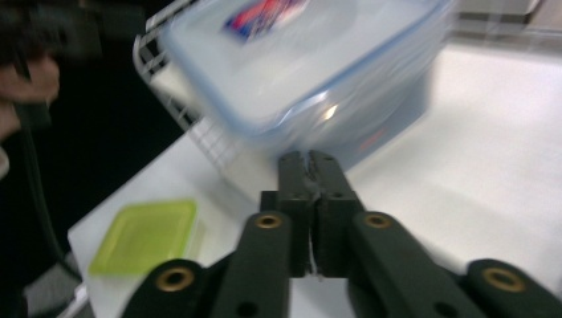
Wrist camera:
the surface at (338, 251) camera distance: 7.9 centimeters
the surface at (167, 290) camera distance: 5.2 centimeters
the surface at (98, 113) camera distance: 101.1 centimeters
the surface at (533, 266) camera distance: 27.4 centimeters
